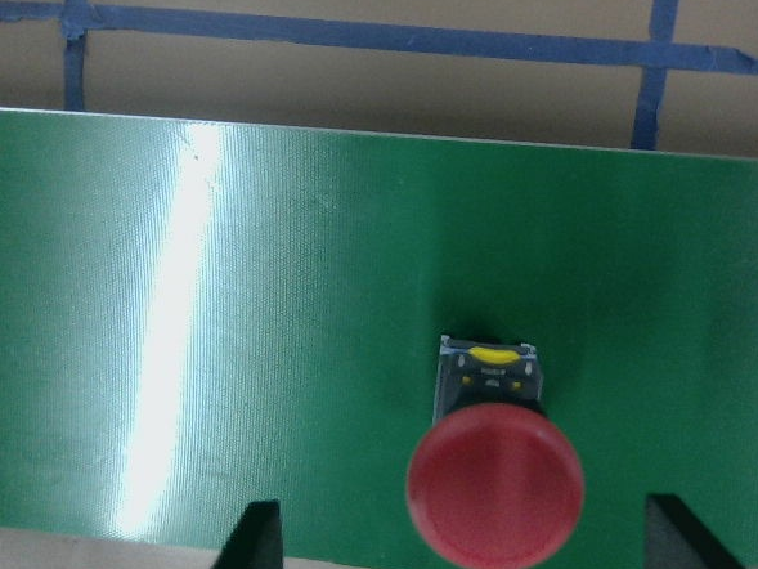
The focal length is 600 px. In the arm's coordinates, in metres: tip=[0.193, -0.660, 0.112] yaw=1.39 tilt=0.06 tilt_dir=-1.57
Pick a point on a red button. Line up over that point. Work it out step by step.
Red button: at (496, 475)
Where the gripper would land: (458, 510)
Offset right in the picture ≈ 0.010 m
Offset up in the picture ≈ 0.011 m
Picture right, in the arm's axes = (cos(yaw), sin(yaw)) = (cos(1.39), sin(1.39)) = (0.180, 0.984)
Picture up, in the arm's axes = (-sin(yaw), cos(yaw)) = (-0.984, 0.180)
Move = offset right × picture right + offset up × picture up = 0.010 × (0.180, 0.984) + 0.011 × (-0.984, 0.180) = (-0.009, 0.012) m
Target = tip + move = (0.193, -0.660) + (-0.009, 0.012) = (0.184, -0.648) m
Length of the move = √((-0.009)² + 0.012²) = 0.015 m
Lined up before moving (within 0.02 m)? 0.015 < 0.02, so yes
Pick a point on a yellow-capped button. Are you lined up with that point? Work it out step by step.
Yellow-capped button: at (490, 355)
Where the gripper would land: (458, 510)
Offset right in the picture ≈ 0.011 m
Offset up in the picture ≈ 0.036 m
Picture right, in the arm's axes = (cos(yaw), sin(yaw)) = (cos(1.39), sin(1.39)) = (0.180, 0.984)
Picture up, in the arm's axes = (-sin(yaw), cos(yaw)) = (-0.984, 0.180)
Move = offset right × picture right + offset up × picture up = 0.011 × (0.180, 0.984) + 0.036 × (-0.984, 0.180) = (-0.033, 0.017) m
Target = tip + move = (0.193, -0.660) + (-0.033, 0.017) = (0.160, -0.643) m
Length of the move = √((-0.033)² + 0.017²) = 0.037 m
Lined up (within 0.02 m)? 0.037 ≥ 0.02, so no
